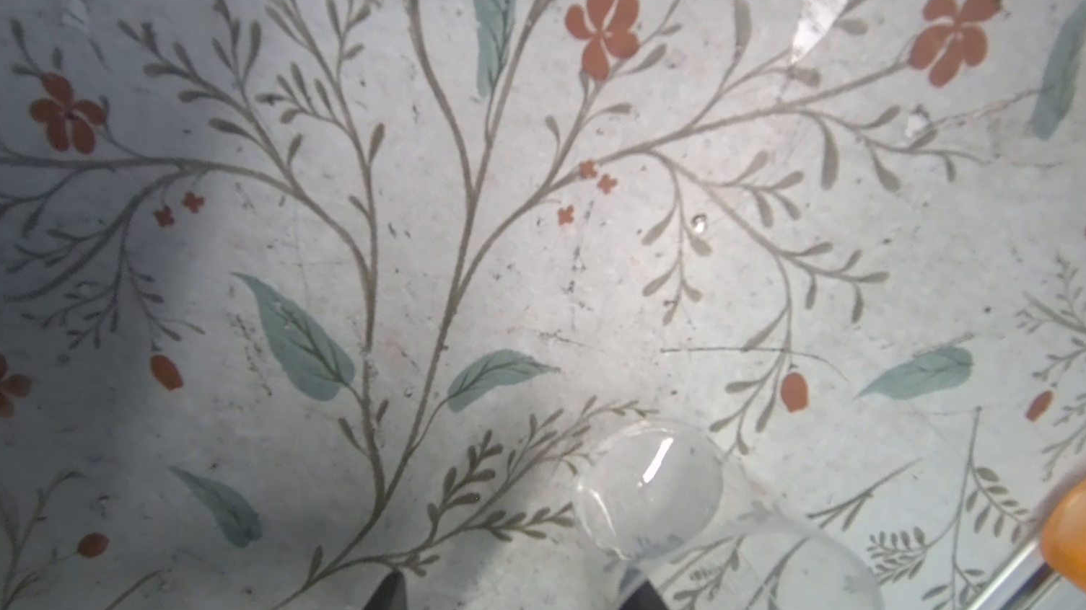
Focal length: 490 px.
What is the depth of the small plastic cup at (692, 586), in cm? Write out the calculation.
True span ≈ 8.8 cm
Opposite edges: (580, 593), (872, 577)
Span in the image = √((872 − 580)² + (593 − 577)²) = 292 px
Distance = focal length × true span ÷ span in the image = 490 × 8.8 ÷ 292 = 14.8 cm
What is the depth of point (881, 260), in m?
0.116
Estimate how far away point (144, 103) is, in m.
0.094
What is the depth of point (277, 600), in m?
0.129
